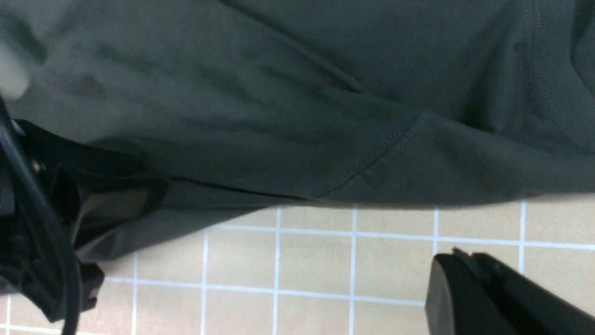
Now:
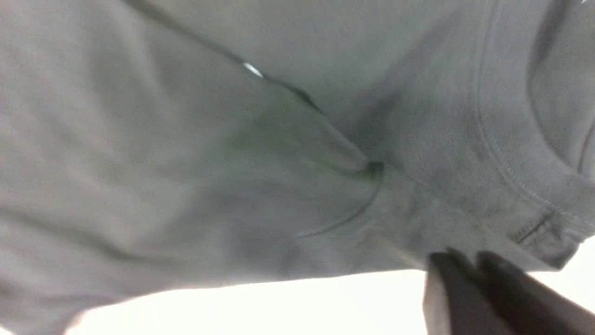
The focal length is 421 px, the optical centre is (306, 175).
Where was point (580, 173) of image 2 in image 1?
out of view
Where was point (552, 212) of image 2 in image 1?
out of view
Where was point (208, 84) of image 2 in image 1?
[306, 91]
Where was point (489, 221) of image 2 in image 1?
[568, 184]
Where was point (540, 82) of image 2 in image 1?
[579, 52]
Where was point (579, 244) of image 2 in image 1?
out of view
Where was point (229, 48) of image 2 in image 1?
[322, 61]
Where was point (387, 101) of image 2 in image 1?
[453, 85]
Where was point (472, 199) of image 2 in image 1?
[547, 164]
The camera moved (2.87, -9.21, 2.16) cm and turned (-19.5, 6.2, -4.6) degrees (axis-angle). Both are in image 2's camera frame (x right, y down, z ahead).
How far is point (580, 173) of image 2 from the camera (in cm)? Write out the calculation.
In image 1: out of view, so can't triangulate
Depth ~ 21.0 cm
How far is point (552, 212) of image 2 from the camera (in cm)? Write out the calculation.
In image 1: out of view, so can't triangulate
Depth ~ 21.8 cm
